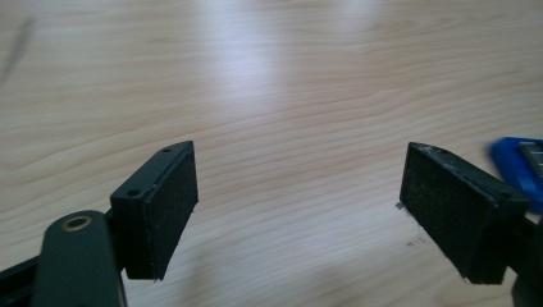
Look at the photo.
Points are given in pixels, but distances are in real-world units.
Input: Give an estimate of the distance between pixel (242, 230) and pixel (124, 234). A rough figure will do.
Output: Roughly 70 mm
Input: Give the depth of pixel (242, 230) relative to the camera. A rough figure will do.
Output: Roughly 130 mm
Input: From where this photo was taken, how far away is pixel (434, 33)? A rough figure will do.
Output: Roughly 276 mm
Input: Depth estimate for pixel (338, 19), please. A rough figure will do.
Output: Roughly 273 mm
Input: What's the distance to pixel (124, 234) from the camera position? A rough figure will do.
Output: Roughly 66 mm
